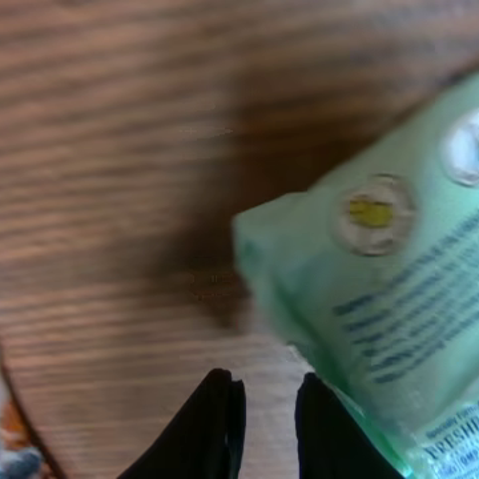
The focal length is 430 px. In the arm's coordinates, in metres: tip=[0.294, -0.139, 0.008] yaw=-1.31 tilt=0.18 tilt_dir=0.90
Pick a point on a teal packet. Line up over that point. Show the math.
Teal packet: pixel (467, 277)
Spot straight below the gripper: (269, 352)
Gap right in the picture ≈ 0.036 m
Gap up in the picture ≈ 0.034 m
Picture right, in the arm's axes = (cos(yaw), sin(yaw)) = (cos(-1.31), sin(-1.31)) = (0.258, -0.966)
Picture up, in the arm's axes = (-sin(yaw), cos(yaw)) = (0.966, 0.258)
Move = gap right · picture right + gap up · picture up = 0.036 · (0.258, -0.966) + 0.034 · (0.966, 0.258) = (0.042, -0.026) m
Target = tip + move = (0.294, -0.139) + (0.042, -0.026) = (0.336, -0.165) m
Length of the move = √(0.042² + (-0.026)²) = 0.049 m
Lined up before moving (within 0.02 m)? 0.049 ≥ 0.02, so no
